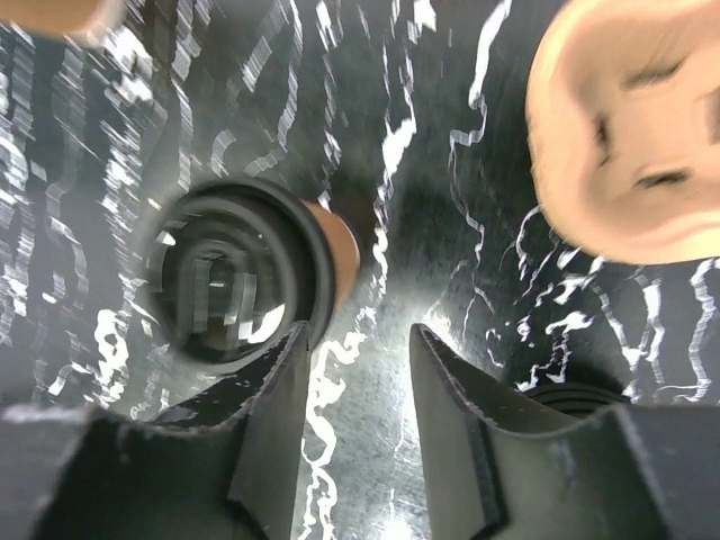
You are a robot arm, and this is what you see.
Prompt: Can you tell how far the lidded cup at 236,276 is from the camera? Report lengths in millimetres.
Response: It's about 172 mm away.

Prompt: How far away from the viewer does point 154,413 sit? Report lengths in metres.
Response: Around 0.326 m.

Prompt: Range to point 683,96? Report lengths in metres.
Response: Roughly 0.187 m from the viewpoint.

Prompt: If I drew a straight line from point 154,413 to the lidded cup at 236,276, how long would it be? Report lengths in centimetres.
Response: They're about 21.4 cm apart.

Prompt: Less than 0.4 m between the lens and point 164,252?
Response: yep

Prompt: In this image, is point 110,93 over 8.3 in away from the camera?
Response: yep

